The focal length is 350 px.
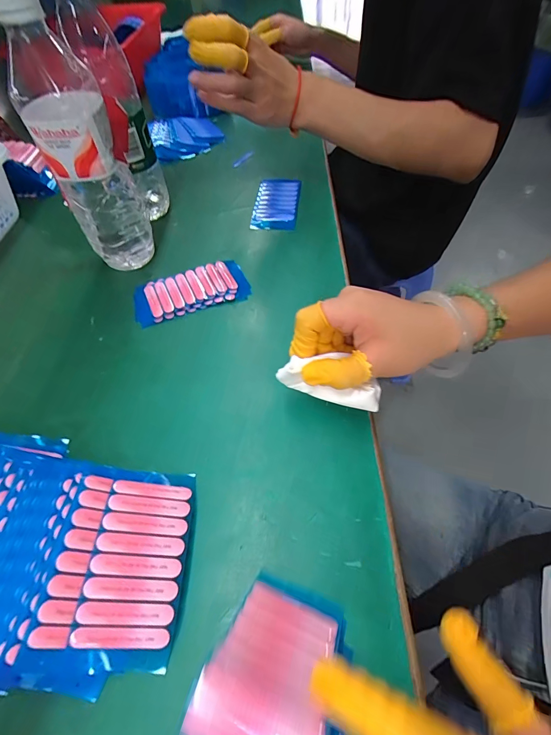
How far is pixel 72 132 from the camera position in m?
0.292

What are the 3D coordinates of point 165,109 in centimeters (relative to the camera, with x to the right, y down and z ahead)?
(-21.1, -49.5, 67.8)

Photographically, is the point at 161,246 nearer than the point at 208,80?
No

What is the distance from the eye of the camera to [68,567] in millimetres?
200

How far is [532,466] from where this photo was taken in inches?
30.29

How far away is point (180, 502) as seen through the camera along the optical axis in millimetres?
242

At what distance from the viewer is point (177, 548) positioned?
22.4 cm

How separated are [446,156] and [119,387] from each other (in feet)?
1.665

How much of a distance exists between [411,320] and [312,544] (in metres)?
0.168

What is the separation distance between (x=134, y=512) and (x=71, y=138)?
0.992ft

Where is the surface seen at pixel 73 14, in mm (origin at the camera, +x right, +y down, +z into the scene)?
(-185, -323, 324)

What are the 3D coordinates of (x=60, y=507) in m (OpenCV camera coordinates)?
(-0.133, 0.087, 0.218)

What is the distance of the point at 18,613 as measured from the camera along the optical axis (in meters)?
0.187

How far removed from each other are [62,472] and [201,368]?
0.134m

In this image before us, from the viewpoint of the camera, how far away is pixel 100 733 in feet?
0.610

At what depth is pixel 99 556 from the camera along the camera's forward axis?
0.683ft

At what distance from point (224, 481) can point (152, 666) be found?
0.358 feet

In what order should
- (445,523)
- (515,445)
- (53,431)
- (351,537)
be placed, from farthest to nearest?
(515,445)
(445,523)
(53,431)
(351,537)

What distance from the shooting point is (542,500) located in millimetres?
755

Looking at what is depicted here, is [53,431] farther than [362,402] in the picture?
Yes

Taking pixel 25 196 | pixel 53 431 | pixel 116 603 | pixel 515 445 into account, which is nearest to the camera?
pixel 116 603

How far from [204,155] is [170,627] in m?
0.634

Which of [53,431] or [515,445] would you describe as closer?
[53,431]
